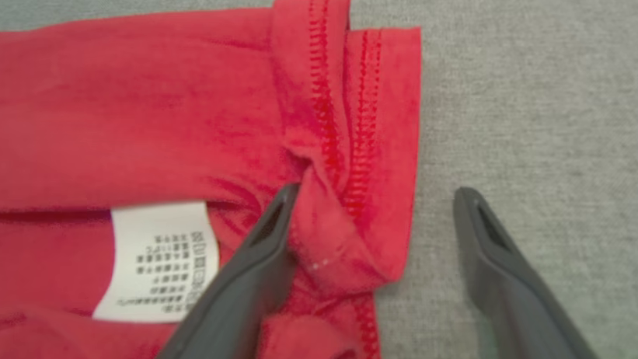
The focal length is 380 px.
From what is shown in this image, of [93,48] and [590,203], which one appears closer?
[590,203]

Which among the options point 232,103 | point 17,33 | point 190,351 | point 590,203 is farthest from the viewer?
point 17,33

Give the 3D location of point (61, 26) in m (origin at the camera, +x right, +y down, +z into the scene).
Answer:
(-0.087, -0.053, 0.141)

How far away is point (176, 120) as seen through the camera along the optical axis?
0.391ft

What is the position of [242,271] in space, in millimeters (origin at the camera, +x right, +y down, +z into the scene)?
(-15, 18, 79)

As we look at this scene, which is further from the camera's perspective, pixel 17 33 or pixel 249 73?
pixel 17 33

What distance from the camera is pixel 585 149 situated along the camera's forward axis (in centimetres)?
9.7

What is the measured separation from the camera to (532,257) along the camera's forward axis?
85 millimetres

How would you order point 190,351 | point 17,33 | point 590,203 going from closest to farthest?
point 190,351, point 590,203, point 17,33

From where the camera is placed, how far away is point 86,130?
118 mm

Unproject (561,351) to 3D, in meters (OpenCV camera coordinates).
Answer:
(0.040, 0.029, 0.057)

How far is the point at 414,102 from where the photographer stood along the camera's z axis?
0.345ft

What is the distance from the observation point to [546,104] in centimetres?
10.8

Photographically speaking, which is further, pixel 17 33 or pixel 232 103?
pixel 17 33

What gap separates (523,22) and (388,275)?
110mm

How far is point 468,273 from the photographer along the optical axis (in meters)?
0.08

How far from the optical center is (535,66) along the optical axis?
0.12m

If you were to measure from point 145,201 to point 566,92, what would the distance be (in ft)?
0.42

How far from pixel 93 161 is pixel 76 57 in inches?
1.62

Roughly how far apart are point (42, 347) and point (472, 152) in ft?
0.38

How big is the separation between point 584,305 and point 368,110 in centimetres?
7.3

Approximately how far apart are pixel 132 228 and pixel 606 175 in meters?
0.13

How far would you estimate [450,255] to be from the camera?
0.295 ft
